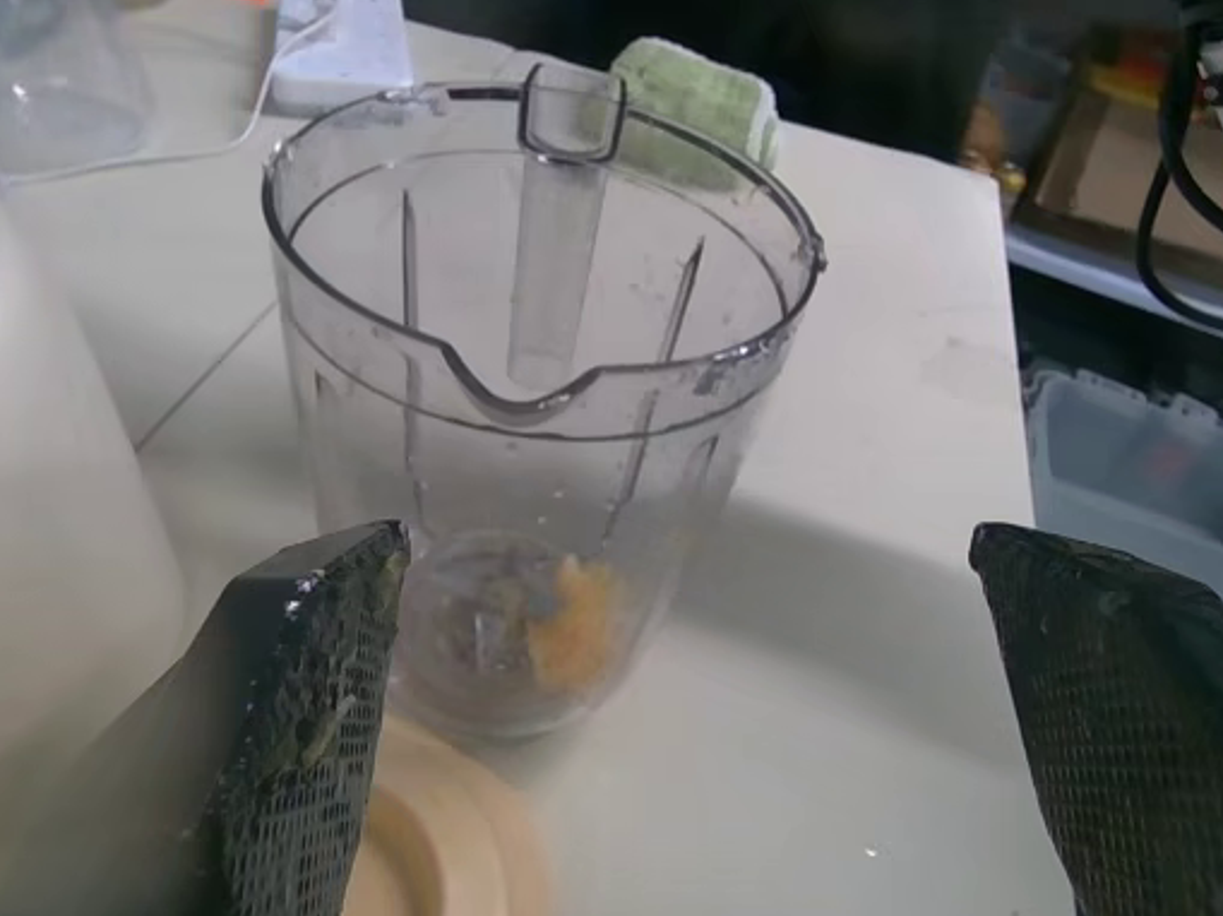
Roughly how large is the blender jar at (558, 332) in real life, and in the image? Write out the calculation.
True size ≈ 18.0 cm
Opposite edges: (520, 85), (614, 683)
Size in the image = √((614 − 520)² + (683 − 85)²) = 605 px
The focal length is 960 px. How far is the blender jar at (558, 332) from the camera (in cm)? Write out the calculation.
Depth = focal length × true size / size in the image = 960 × 18.0 / 605 = 28.6 cm
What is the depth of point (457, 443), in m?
0.192
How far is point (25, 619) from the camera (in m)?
0.245
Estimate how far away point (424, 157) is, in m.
0.260
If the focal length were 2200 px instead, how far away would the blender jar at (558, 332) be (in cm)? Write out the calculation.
Depth = focal length × true size / size in the image = 2200 × 18.0 / 605 = 65.5 cm
